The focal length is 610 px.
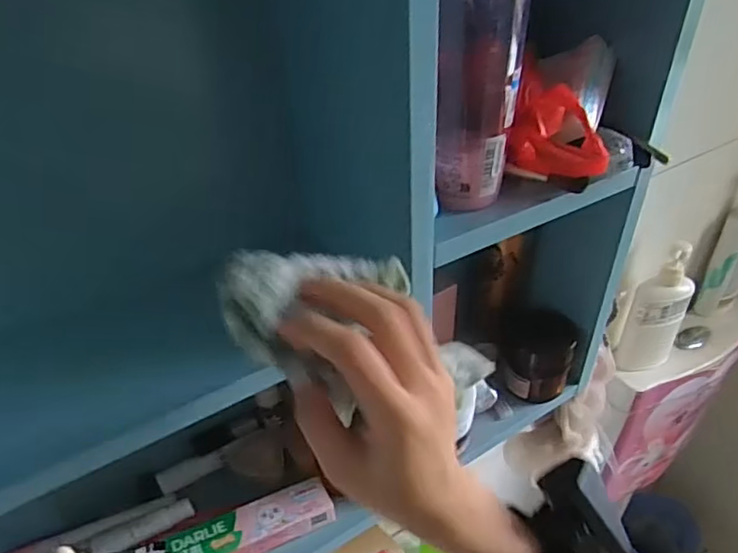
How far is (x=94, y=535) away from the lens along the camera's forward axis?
50.2cm

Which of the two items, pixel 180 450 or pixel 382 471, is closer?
pixel 382 471

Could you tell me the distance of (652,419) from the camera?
98.4 centimetres

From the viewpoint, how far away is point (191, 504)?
0.53 meters

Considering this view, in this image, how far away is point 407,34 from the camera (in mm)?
298

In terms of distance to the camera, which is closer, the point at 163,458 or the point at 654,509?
the point at 163,458

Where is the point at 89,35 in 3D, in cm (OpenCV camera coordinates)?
(-25.2, -21.8, 65.2)

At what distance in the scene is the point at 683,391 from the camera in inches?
37.56

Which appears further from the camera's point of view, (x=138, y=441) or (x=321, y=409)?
(x=138, y=441)

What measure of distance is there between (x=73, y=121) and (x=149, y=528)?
15.57 inches

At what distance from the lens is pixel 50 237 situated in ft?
2.18

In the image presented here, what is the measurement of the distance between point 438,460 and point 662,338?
754 millimetres

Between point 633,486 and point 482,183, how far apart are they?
3.058ft

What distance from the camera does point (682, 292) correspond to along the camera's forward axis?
2.812ft

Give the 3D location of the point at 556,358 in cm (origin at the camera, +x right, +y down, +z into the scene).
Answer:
(19.2, 8.4, 59.2)

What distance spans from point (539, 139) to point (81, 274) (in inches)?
19.41

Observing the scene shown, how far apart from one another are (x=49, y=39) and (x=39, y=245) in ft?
0.62

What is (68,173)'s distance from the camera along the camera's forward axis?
667mm

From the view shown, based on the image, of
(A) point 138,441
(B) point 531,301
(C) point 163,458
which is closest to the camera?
(A) point 138,441

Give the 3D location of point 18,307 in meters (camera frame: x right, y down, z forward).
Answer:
(-0.330, 0.036, 0.649)

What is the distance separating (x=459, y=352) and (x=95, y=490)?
0.36 meters

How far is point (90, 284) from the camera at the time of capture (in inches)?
26.96

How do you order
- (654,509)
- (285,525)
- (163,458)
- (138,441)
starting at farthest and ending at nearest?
(654,509) → (163,458) → (285,525) → (138,441)
